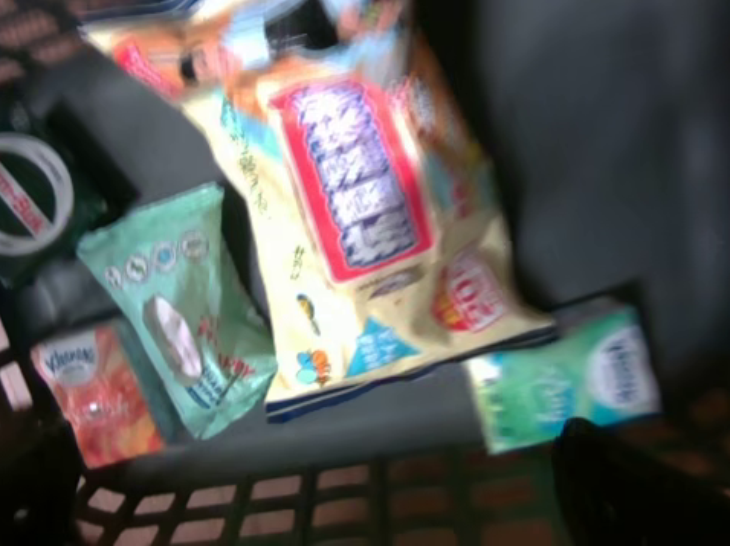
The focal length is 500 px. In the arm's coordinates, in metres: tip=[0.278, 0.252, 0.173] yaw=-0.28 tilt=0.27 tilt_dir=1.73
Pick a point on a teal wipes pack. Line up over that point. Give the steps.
Teal wipes pack: pixel (156, 258)
Spot straight below the gripper: (338, 303)
Error right in the image ~ -0.087 m
Error up in the image ~ 0.010 m
Image right, in the arm's axes = (cos(yaw), sin(yaw)) = (cos(-0.28), sin(-0.28)) = (0.961, -0.276)
Image up, in the arm's axes = (-sin(yaw), cos(yaw)) = (0.276, 0.961)
Move = error right * image right + error up * image up = -0.087 * (0.961, -0.276) + 0.010 * (0.276, 0.961) = (-0.081, 0.034) m
Target = tip + move = (0.278, 0.252) + (-0.081, 0.034) = (0.197, 0.286) m
Distance to move = sqrt((-0.081)**2 + 0.034**2) = 0.088 m
Lined up before moving (within 0.02 m)? 0.088 >= 0.02, so no
